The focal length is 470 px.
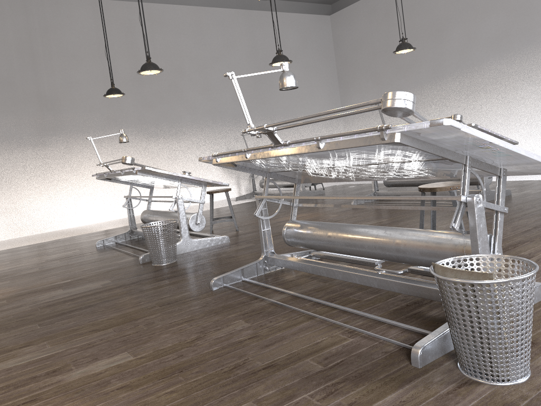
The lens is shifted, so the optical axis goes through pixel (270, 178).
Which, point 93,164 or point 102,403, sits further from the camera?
point 93,164

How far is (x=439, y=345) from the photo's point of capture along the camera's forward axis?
5.96 feet

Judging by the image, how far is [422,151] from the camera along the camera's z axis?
6.91 ft

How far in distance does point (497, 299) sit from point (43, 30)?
9.25 meters

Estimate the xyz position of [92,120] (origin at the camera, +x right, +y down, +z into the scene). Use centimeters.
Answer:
(-347, -113, 911)

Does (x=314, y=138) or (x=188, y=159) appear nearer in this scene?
(x=314, y=138)

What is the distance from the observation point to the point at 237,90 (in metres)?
2.52

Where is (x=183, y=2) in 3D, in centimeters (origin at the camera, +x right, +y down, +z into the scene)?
(-202, -408, 1086)

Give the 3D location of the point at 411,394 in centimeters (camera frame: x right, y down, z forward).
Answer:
(48, 73, 158)

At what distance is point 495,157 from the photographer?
6.65ft

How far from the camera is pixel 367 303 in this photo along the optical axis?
252 centimetres

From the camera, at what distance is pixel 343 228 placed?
294 cm

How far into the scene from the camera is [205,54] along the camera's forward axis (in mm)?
10511

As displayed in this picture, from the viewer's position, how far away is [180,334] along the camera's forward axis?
2.44 m

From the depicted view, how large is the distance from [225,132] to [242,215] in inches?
158

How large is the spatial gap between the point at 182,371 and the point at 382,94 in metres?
10.4

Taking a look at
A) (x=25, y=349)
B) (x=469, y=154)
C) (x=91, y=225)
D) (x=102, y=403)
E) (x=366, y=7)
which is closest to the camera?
(x=102, y=403)

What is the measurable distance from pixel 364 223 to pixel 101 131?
6.17 m

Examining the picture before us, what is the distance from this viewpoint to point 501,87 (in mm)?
8998

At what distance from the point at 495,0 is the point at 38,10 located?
28.1 ft

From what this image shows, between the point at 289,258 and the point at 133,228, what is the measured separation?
3.52 metres

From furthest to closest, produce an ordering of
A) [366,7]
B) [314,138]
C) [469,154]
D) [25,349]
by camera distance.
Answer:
[366,7] → [25,349] → [314,138] → [469,154]

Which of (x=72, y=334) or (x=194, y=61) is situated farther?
(x=194, y=61)
